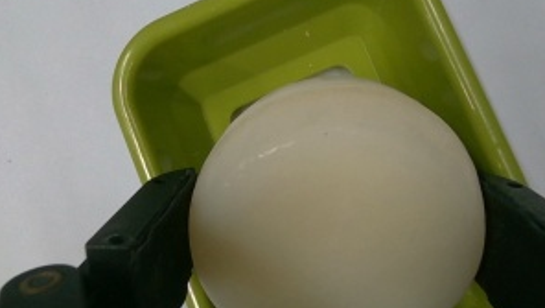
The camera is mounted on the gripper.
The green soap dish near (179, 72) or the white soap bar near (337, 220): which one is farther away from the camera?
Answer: green soap dish
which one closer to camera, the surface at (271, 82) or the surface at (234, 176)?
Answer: surface at (234, 176)
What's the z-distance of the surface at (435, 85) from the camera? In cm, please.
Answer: 10.9
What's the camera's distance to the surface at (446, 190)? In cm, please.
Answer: 7.3
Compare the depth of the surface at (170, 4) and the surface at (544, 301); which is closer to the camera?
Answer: surface at (544, 301)
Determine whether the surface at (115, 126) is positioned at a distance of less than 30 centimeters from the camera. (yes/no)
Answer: Yes.
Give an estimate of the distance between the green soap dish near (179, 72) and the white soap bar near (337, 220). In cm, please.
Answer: 7.5
